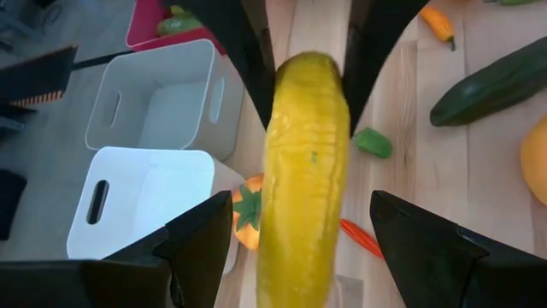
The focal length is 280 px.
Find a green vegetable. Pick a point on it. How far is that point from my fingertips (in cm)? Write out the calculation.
Where the fingertips would meet: at (301, 205), depth ≈ 11.0 cm
Green vegetable: at (511, 79), depth ≈ 23.5 cm
Forward = object depth - fingertip depth = 23.5 - 11.0 = 12.5 cm
Right of the fingertips ≈ 19.2 cm
Down from the fingertips ≈ -8.5 cm
Distance = sqrt(forward^2 + right^2 + down^2) = sqrt(12.5^2 + 19.2^2 + (-8.5)^2) = 24.4 cm
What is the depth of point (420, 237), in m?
0.075
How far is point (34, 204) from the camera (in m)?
2.004
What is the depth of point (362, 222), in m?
0.280
